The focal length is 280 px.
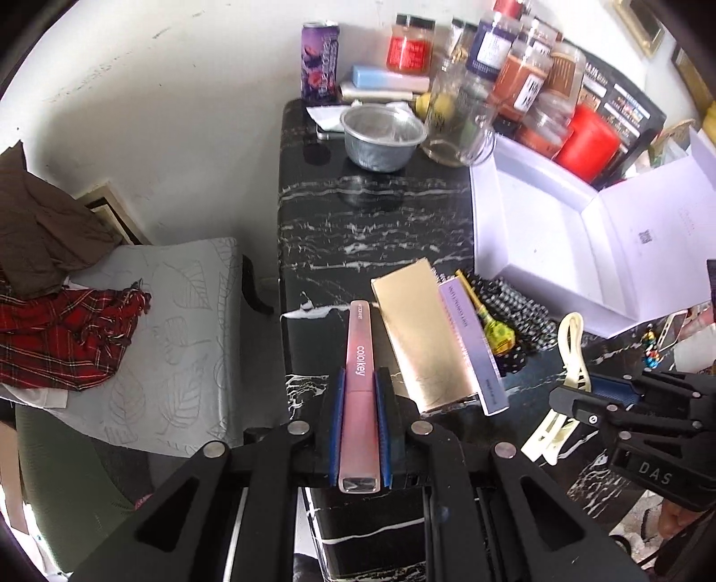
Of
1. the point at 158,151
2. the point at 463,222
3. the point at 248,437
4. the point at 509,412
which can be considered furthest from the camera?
the point at 248,437

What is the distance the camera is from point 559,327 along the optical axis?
0.236 meters

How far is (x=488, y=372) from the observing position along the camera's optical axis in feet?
0.482

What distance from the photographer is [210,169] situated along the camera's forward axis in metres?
0.473

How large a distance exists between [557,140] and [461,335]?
364mm

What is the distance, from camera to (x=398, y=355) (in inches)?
7.07

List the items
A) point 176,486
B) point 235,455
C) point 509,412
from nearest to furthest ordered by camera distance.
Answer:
point 176,486, point 235,455, point 509,412

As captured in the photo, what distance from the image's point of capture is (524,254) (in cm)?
26.6

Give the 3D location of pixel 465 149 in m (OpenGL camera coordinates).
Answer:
(0.130, 0.184, -0.275)

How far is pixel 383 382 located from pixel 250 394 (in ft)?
2.911

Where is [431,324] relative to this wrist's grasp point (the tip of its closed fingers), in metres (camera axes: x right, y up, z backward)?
(0.048, 0.021, -0.041)

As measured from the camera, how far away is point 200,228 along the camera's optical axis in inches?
24.45

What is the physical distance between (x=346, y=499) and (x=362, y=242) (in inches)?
8.64

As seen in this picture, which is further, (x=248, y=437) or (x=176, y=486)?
(x=248, y=437)

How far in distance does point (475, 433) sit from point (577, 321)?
0.397 feet

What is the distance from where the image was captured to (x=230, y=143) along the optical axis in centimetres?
42.9

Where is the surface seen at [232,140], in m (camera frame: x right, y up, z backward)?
(-0.242, 0.314, -0.425)

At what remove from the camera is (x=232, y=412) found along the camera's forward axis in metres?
0.449

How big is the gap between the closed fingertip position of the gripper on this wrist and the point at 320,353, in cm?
8.2

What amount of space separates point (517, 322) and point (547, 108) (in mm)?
323

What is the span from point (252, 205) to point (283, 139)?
0.319 metres

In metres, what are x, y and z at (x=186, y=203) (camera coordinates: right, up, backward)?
(-0.408, 0.238, -0.534)

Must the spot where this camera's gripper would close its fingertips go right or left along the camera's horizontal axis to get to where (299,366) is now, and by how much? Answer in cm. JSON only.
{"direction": "left", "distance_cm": 4.4}

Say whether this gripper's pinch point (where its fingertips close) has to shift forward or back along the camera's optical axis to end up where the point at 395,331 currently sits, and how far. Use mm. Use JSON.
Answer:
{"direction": "forward", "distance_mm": 53}

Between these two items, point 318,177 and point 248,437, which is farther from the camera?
point 248,437

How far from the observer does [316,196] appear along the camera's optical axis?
0.885ft

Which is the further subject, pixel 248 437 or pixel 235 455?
pixel 248 437
